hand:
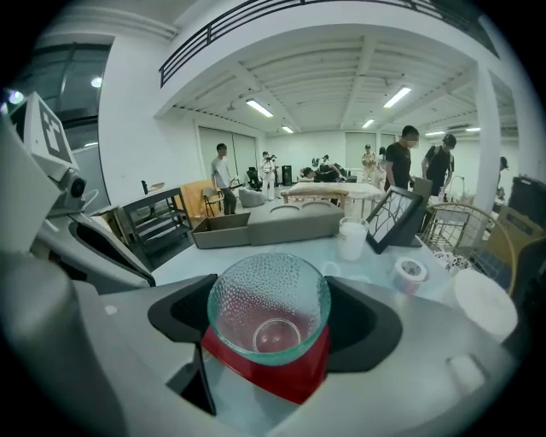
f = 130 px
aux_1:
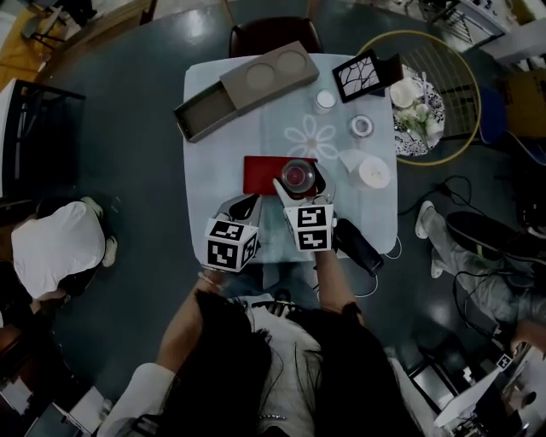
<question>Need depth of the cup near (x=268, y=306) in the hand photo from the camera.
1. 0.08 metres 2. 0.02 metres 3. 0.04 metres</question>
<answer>1</answer>
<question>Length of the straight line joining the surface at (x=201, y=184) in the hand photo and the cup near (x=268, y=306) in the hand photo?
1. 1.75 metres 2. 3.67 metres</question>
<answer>2</answer>
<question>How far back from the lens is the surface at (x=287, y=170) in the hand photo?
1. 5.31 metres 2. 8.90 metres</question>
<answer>1</answer>
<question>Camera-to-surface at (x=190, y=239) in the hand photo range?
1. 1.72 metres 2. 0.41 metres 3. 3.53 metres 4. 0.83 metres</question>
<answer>1</answer>
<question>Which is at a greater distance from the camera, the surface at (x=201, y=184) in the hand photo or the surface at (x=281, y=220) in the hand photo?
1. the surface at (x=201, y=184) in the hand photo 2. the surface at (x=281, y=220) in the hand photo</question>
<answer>1</answer>
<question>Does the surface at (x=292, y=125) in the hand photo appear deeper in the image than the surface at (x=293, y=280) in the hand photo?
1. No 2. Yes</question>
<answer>2</answer>
